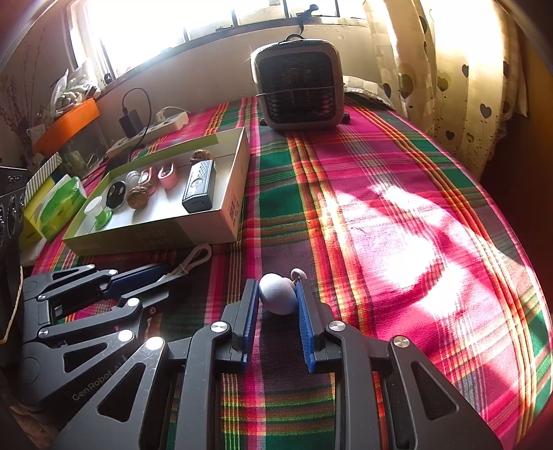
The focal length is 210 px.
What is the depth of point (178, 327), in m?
0.125
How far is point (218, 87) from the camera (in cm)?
47.9
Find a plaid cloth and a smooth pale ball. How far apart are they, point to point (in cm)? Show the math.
Plaid cloth: pixel (396, 238), depth: about 14.0 cm
Smooth pale ball: pixel (277, 296), depth: about 10.9 cm
Gap across the image: about 9.4 cm
Depth gap = 14.0 - 10.9 = 3.1 cm
Distance = sqrt(gap across the image^2 + depth gap^2) = sqrt(9.4^2 + 3.1^2) = 9.9 cm
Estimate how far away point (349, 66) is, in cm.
42.9
